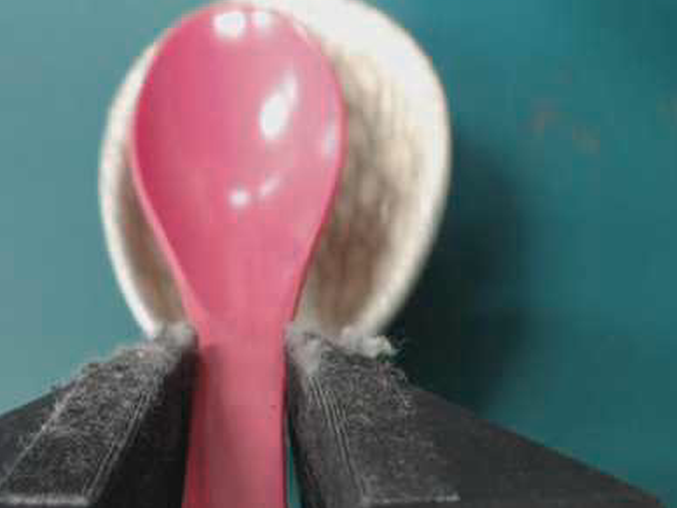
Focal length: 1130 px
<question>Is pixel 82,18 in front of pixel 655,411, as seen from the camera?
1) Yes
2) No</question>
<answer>2</answer>
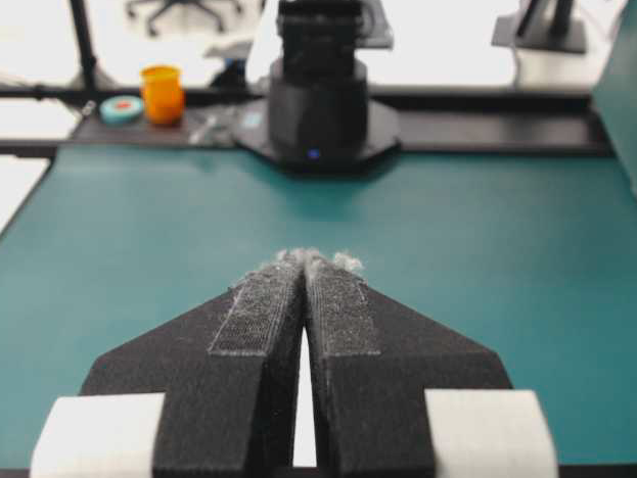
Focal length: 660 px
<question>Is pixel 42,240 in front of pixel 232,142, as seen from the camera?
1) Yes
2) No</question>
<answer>1</answer>
